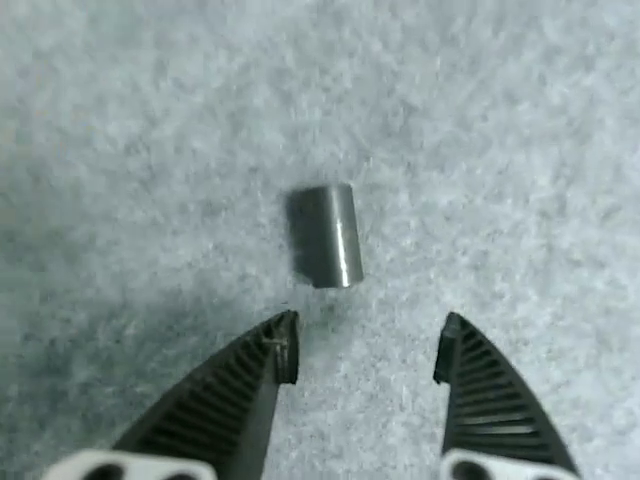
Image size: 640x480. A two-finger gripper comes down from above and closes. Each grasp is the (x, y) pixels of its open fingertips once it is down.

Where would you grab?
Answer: [[275, 241], [389, 231]]

